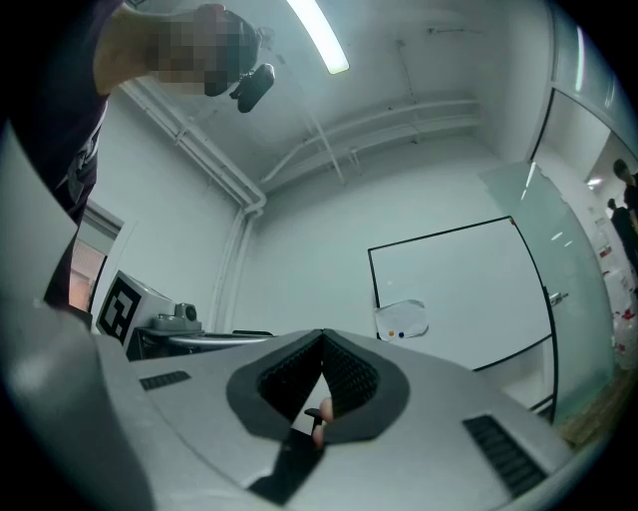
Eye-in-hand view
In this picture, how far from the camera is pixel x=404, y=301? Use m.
0.819 m
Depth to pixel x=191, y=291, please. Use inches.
49.2 in
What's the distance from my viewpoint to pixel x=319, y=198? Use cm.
214.2 cm
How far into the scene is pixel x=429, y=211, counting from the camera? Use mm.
1330 mm
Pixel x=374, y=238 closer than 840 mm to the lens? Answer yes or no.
No
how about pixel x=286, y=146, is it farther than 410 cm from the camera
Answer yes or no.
No
